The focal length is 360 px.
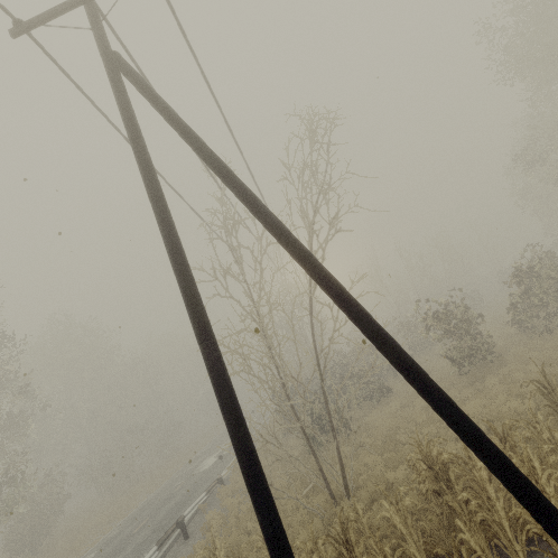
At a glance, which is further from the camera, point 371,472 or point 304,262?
point 371,472

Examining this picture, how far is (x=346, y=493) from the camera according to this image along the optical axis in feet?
35.3

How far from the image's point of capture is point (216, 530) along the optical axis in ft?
46.3

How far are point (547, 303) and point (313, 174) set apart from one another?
42.8ft

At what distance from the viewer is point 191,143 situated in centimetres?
545

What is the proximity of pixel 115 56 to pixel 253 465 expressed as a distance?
6697 mm

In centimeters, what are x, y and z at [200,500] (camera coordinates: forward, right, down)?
(1771, -375, 1043)

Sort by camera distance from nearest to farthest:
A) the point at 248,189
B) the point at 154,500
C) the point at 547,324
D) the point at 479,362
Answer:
the point at 248,189, the point at 479,362, the point at 547,324, the point at 154,500

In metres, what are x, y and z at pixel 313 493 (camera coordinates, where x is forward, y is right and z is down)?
(12.58, 1.15, 7.20)

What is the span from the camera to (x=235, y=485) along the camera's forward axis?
18620 millimetres

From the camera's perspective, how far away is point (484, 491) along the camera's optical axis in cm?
661

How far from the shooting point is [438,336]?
661 inches

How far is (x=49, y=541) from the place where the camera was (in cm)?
2805

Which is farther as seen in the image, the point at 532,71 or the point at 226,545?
the point at 532,71

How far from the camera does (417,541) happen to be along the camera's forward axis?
7749mm

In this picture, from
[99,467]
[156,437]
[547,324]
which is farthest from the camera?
[156,437]

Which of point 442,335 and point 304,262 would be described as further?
point 442,335

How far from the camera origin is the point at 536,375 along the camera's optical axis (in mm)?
12785

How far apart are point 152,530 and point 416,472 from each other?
14.8 metres

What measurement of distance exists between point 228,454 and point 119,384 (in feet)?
72.0
